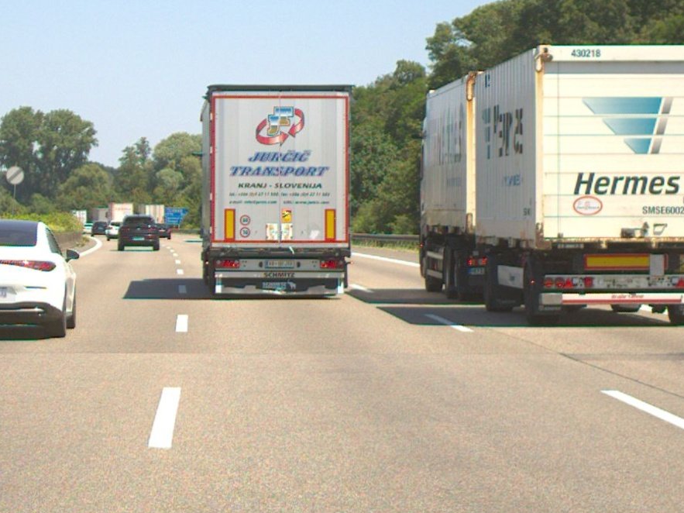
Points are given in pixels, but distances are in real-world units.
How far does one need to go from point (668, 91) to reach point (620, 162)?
1.13 meters

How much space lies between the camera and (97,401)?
804 inches

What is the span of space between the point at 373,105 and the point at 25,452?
3112cm

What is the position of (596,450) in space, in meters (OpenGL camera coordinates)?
(1.61, -1.22, -16.96)

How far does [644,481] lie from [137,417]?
5209mm

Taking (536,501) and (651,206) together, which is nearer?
(536,501)

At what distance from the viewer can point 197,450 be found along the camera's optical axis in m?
16.5

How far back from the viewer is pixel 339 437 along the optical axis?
17602 millimetres

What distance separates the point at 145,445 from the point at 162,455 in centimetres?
64

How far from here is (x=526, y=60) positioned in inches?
1567

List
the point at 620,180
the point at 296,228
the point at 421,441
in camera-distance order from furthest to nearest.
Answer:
the point at 296,228, the point at 620,180, the point at 421,441

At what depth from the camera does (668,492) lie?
14.6 metres

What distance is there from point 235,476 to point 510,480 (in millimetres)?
1548

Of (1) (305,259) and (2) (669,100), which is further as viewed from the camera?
(1) (305,259)

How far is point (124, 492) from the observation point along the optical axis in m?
14.1

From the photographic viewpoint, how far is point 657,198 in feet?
115

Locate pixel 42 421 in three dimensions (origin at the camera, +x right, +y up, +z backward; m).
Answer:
(-2.10, -1.16, -18.54)

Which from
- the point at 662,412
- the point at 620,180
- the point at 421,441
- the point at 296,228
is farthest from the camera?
the point at 296,228

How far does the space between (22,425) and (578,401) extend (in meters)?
4.92

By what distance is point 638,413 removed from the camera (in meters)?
20.2

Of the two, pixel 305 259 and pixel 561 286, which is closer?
pixel 561 286

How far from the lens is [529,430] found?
18541 mm

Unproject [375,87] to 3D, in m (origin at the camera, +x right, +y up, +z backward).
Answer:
(0.58, 2.95, -46.65)
